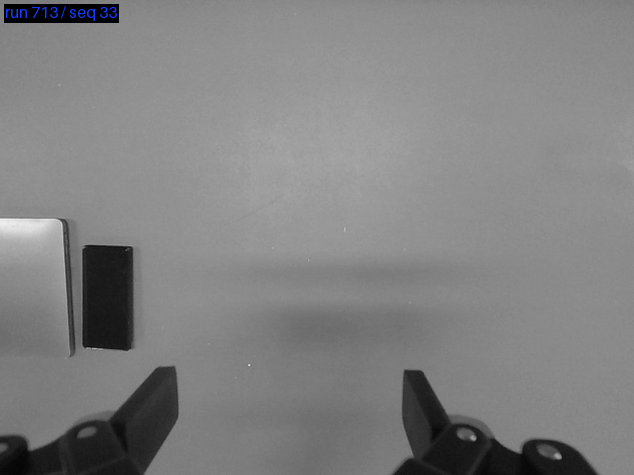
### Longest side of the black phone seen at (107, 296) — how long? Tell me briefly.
About 157 millimeters, I think.

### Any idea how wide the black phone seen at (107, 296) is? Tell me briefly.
It's about 77 millimeters across.

